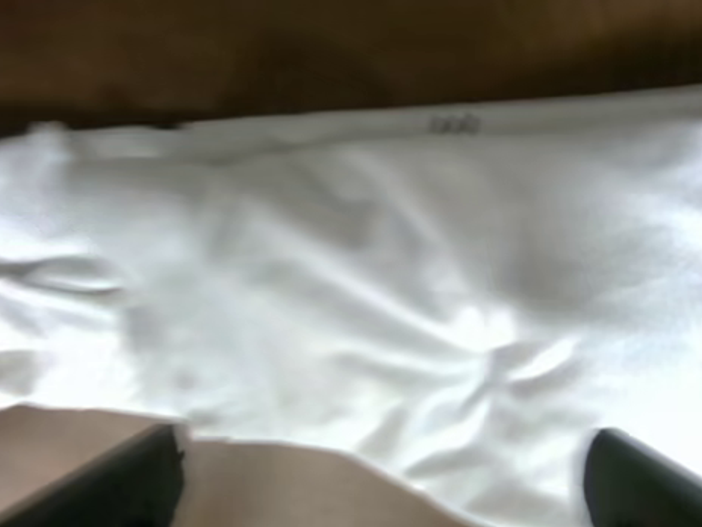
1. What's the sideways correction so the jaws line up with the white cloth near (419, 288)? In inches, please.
0.5 inches to the right
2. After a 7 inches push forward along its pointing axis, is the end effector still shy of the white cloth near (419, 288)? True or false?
False
